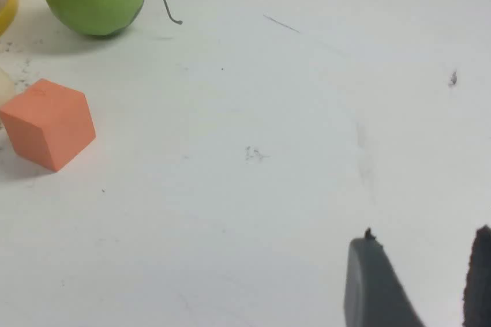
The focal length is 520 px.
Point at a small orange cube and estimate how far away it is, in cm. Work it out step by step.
Position in the image: (44, 115)
Opposite edges: (13, 149), (86, 99)
Size in the image = √((86 - 13)² + (149 - 99)²) = 88 px
Actual size ≈ 5.4 cm
Distance = focal length · actual size / size in the image = 520 · 5.4 / 88 = 31.9 cm
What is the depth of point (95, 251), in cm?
26.7
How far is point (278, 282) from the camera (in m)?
0.249
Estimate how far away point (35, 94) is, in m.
0.308
